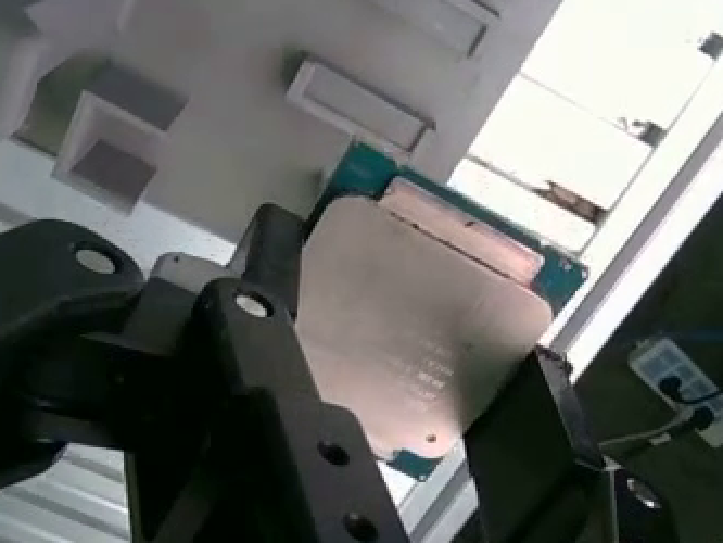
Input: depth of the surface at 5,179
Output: I'd say 375 millimeters.
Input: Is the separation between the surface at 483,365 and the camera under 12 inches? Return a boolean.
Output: true
